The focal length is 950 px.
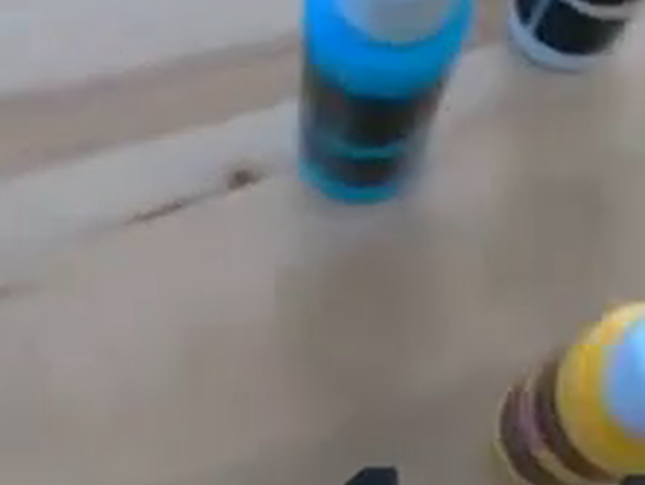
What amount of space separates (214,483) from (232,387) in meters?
0.025

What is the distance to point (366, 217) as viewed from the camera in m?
0.261

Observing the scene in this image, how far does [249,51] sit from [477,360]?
107 millimetres

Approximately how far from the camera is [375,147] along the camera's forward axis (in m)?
0.227

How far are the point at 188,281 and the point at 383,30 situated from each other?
3.87 inches

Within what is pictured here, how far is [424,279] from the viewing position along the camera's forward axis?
25.6cm

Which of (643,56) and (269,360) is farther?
(643,56)

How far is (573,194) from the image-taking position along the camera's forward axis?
0.872ft

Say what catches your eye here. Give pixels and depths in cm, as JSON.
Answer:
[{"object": "blue bottle", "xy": [377, 30], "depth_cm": 18.3}]

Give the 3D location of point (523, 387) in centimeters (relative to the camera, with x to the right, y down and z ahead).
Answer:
(4.9, 3.5, 22.2)

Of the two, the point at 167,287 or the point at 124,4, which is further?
the point at 124,4

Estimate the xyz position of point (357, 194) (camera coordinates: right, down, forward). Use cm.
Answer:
(1.0, -1.2, 25.4)

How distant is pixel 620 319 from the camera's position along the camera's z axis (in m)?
0.172

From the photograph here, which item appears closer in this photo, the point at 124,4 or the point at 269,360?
the point at 269,360

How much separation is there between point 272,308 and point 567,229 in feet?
0.279

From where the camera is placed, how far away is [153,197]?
0.855ft

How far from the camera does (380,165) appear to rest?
238 millimetres

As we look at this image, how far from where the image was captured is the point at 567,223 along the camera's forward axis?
26.3 cm
